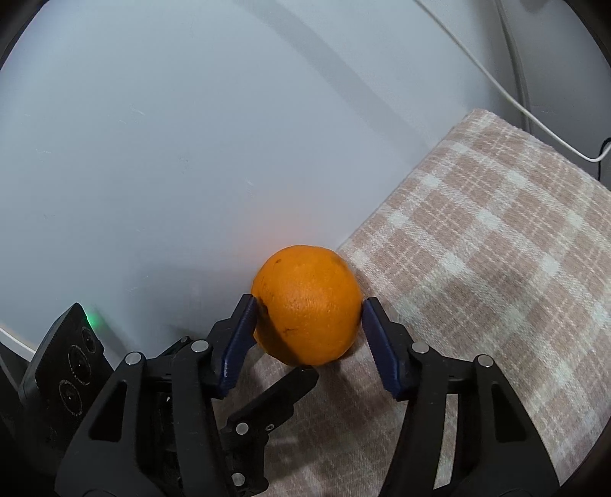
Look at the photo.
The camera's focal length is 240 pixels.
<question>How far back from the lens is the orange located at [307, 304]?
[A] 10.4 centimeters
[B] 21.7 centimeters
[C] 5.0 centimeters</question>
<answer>[A] 10.4 centimeters</answer>
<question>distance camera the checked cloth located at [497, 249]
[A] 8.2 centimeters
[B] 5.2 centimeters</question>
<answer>[A] 8.2 centimeters</answer>
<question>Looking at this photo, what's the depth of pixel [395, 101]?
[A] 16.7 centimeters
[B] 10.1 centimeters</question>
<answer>[B] 10.1 centimeters</answer>
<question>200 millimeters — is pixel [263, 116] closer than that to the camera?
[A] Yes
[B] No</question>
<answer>[A] Yes</answer>
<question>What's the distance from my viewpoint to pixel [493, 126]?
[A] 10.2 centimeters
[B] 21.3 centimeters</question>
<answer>[A] 10.2 centimeters</answer>
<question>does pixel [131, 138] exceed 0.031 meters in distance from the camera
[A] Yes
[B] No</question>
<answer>[A] Yes</answer>
